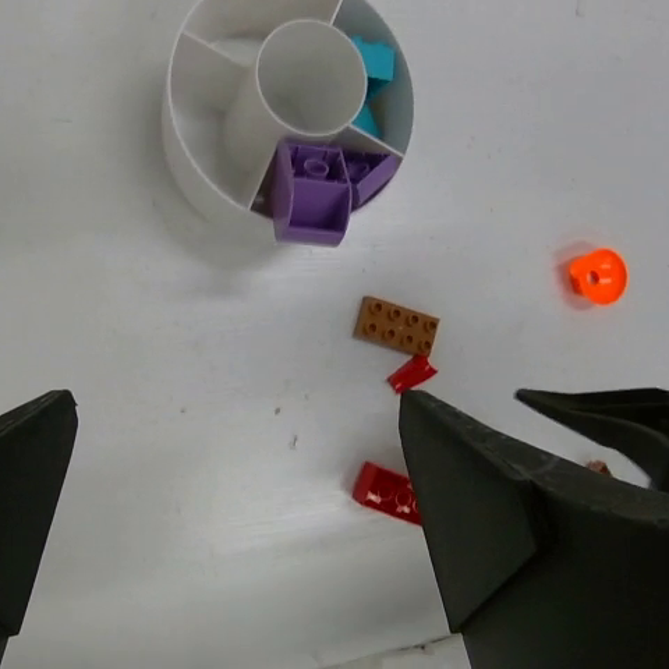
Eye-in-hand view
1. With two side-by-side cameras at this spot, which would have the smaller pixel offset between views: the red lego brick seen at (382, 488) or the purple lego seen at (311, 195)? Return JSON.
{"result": "the red lego brick"}
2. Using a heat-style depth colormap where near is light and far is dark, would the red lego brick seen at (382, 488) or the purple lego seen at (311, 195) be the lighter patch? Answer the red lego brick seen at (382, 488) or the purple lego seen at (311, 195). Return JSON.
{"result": "the purple lego"}
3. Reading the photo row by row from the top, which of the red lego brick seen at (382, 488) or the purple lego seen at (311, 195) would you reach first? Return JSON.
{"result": "the purple lego"}
